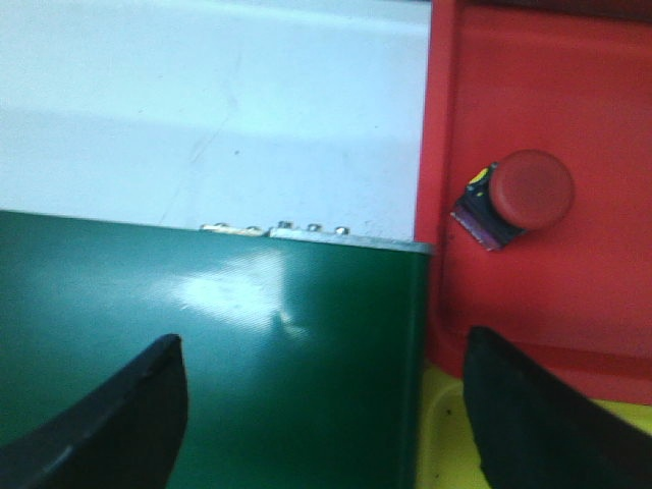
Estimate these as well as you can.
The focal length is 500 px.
Operator: Estimate the offset from the camera to the red button in cm, expressed along x right, y down, z forward.
Robot: 9.5, -2.1, 23.1
